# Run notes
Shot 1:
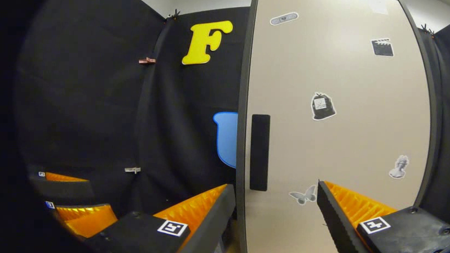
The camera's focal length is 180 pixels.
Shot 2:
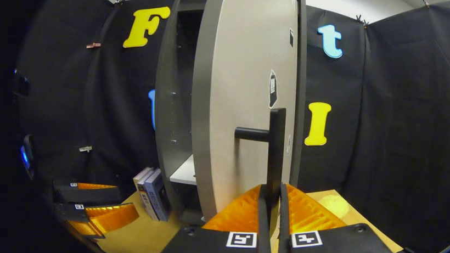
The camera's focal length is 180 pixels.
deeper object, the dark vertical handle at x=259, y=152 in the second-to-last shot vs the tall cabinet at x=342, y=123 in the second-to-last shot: the dark vertical handle
